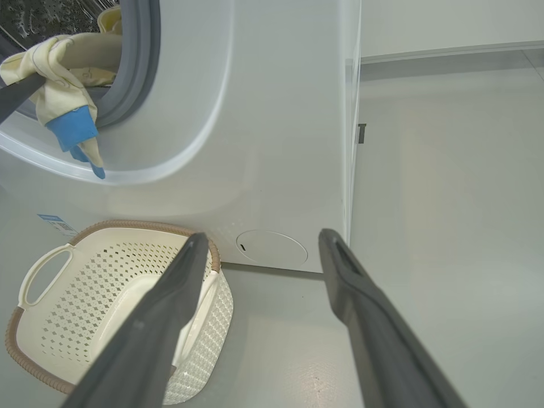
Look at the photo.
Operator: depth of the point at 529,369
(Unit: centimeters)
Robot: It's roughly 33.2 cm from the lens.
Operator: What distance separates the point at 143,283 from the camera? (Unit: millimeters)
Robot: It's about 535 mm away.
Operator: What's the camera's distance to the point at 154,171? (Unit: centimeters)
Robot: 34.6 cm from the camera.
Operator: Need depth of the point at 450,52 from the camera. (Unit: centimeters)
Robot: 71.0 cm or so.
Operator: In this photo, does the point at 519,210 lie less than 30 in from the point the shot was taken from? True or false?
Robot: True
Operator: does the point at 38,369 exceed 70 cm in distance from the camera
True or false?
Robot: False
